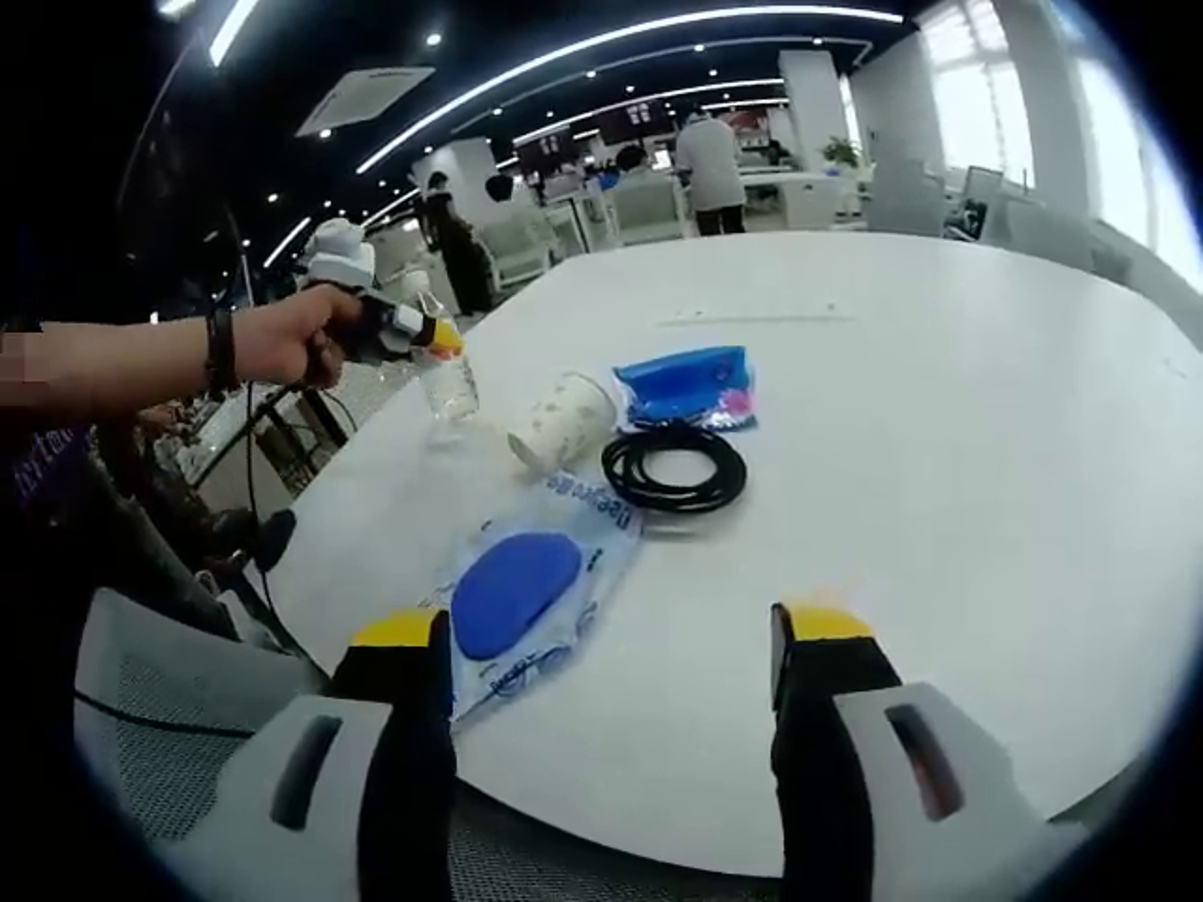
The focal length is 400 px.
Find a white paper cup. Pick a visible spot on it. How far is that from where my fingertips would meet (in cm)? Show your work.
Where the fingertips would meet: at (640, 608), depth ≈ 12.8 cm
White paper cup: at (574, 418), depth ≈ 33.5 cm
Forward = object depth − fingertip depth = 33.5 − 12.8 = 20.7 cm
Right of the fingertips ≈ -3.9 cm
Down from the fingertips ≈ -7.9 cm
Distance = √(forward² + right² + down²) = √(20.7² + (-3.9)² + (-7.9)²) = 22.5 cm
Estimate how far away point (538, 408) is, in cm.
34.1
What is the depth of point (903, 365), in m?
0.339
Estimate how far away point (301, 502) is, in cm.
45.8
